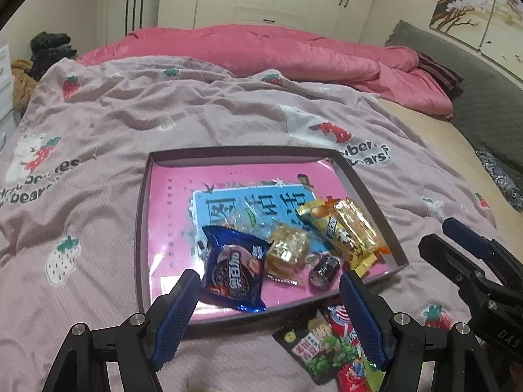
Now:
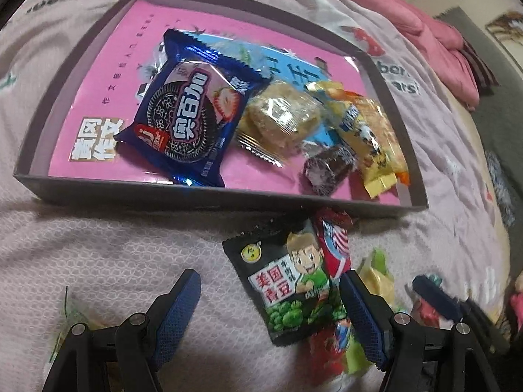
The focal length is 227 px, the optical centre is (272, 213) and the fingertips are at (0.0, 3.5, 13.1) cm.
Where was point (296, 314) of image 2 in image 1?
[324, 362]
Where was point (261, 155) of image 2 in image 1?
[281, 280]
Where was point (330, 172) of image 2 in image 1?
[324, 278]
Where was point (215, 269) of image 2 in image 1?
[272, 350]
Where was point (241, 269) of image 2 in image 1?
[286, 346]
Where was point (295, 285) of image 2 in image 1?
[318, 347]
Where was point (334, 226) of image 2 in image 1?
[336, 307]
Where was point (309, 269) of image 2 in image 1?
[324, 336]
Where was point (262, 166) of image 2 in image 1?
[283, 285]
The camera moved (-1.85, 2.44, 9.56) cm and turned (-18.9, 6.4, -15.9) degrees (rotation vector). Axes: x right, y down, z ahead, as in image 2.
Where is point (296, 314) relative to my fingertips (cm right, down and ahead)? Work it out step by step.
In image 1: (324, 362)
Lens distortion: too large to triangulate
Estimated depth ≈ 11.7 cm
Right of the camera ≈ 1.3 cm
Down from the camera ≈ 5.6 cm
From the fingertips = (right, down, depth) - fingertips = (1.3, 5.6, 11.7) - (0.0, 3.5, 13.1) = (1.3, 2.1, -1.4) cm
Between the fingers? maybe
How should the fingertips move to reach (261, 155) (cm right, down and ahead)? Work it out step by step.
In image 1: (281, 280)
Lens distortion: too large to triangulate
Estimated depth ≈ 13.3 cm
Right of the camera = (x - centre x) * depth / focal length = (261 - 272) * 13.3 / 227 = -0.6 cm
Down from the camera = (y - centre y) * depth / focal length = (155 - 213) * 13.3 / 227 = -3.4 cm
From the fingertips = (right, down, depth) - fingertips = (-0.6, -3.4, 13.3) - (0.0, 3.5, 13.1) = (-0.6, -6.9, 0.2) cm
Between the fingers? no
